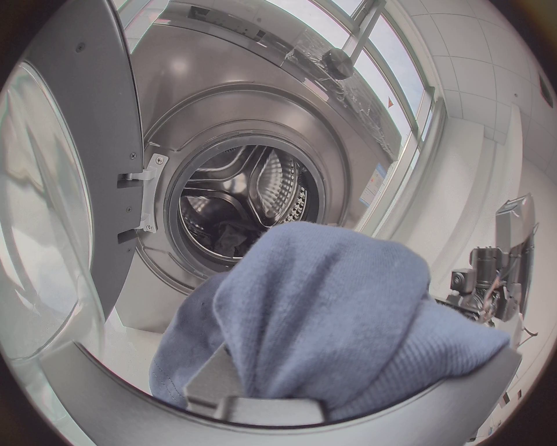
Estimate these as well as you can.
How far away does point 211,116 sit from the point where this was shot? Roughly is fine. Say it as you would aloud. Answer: seventeen centimetres
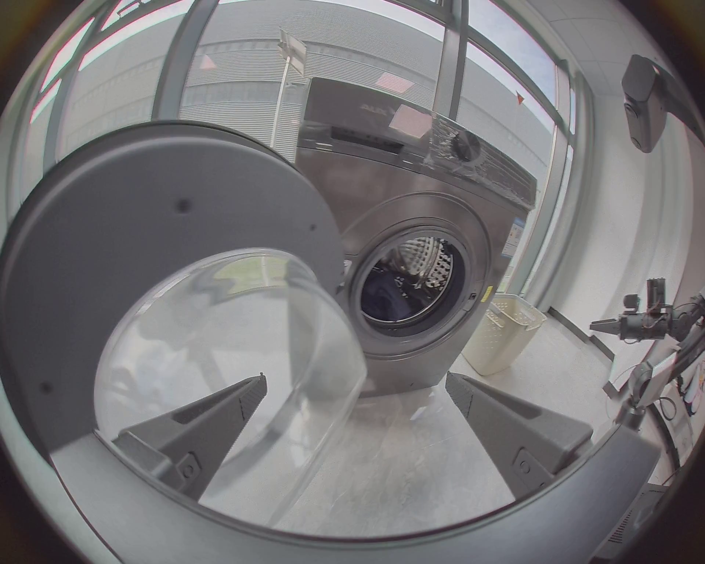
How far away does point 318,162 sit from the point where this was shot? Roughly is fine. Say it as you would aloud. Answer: twenty-six centimetres
